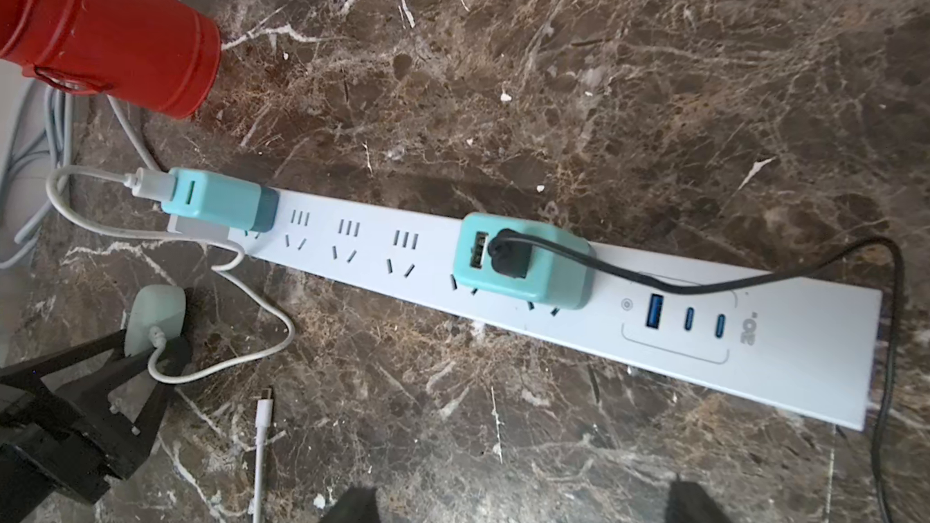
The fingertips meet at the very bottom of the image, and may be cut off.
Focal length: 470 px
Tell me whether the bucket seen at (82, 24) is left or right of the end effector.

left

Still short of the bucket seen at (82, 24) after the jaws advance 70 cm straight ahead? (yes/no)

no

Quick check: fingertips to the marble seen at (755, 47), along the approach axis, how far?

162 mm

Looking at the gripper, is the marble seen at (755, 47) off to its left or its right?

right

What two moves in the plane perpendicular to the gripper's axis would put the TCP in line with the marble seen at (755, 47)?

right 104 mm, up 69 mm

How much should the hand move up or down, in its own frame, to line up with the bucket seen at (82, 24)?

up 72 mm

